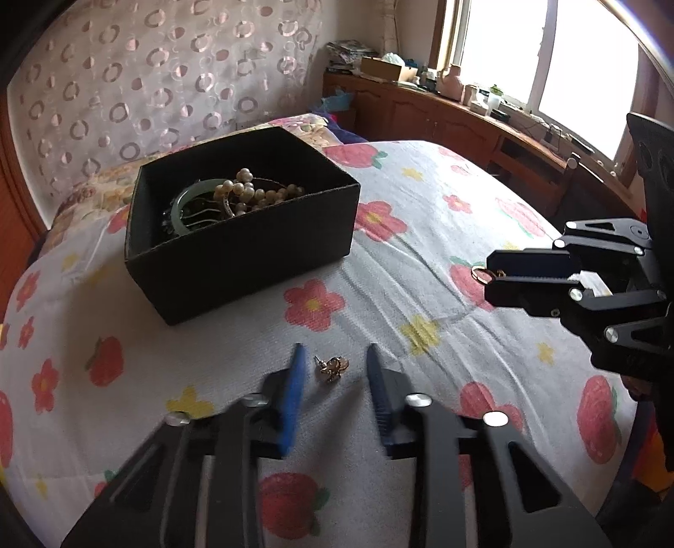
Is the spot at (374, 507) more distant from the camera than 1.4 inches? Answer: yes
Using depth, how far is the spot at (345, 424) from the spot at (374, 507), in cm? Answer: My estimate is 4.5 centimetres.
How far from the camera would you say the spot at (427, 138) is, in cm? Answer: Around 125.1 centimetres.
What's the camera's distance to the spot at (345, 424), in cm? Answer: Around 11.1 centimetres.
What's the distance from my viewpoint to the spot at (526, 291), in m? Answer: Somewhere near 0.101 metres.
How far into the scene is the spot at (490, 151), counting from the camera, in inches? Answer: 38.6 inches, roughly.
